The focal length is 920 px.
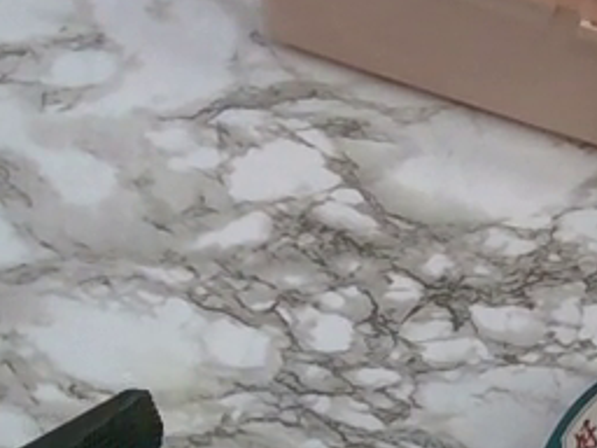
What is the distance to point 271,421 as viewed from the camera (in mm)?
423

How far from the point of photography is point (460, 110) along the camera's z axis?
20.70 inches

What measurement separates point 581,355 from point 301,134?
0.19 metres

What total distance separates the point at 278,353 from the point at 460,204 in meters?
0.13

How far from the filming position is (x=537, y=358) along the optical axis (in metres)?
0.44

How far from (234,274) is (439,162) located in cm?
13.1

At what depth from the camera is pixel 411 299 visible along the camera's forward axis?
0.46 m

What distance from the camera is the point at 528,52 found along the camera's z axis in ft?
1.51

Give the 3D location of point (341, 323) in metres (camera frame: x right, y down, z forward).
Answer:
(0.022, 0.049, 0.451)

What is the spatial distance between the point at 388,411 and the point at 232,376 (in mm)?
75

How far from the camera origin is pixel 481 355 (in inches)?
17.43

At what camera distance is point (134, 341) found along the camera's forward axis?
17.45 inches

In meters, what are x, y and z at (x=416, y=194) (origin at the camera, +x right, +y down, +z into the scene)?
(0.064, -0.016, 0.493)

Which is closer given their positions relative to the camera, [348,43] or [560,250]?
[560,250]

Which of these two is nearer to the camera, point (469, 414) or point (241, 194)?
point (469, 414)

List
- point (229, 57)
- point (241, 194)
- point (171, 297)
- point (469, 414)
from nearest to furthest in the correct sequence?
point (469, 414)
point (171, 297)
point (241, 194)
point (229, 57)

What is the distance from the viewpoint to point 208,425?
422 mm

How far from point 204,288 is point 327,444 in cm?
10.0

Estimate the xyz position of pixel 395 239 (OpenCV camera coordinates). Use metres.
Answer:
(0.051, 0.008, 0.478)

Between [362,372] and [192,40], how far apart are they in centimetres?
22.4

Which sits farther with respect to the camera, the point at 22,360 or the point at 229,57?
the point at 229,57

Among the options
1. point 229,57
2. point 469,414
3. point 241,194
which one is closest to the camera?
point 469,414

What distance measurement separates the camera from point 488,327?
0.45 m
